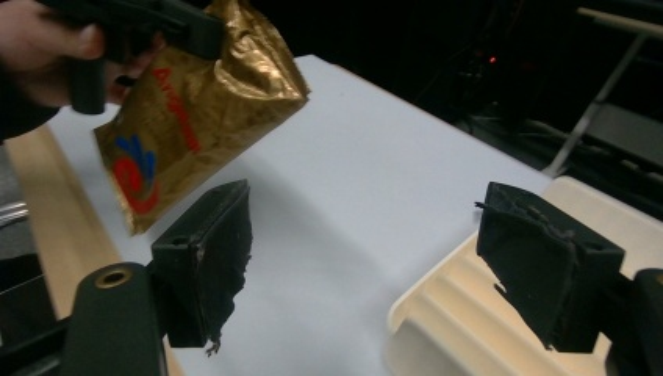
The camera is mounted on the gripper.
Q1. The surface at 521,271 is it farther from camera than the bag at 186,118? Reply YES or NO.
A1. NO

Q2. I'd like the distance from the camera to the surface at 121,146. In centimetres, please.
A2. approximately 27.1 centimetres

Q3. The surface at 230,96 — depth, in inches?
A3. approximately 8.2 inches

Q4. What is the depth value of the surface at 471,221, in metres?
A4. approximately 0.393 metres

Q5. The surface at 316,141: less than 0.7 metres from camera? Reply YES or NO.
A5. YES

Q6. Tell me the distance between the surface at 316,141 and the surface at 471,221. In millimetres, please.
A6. approximately 232 millimetres

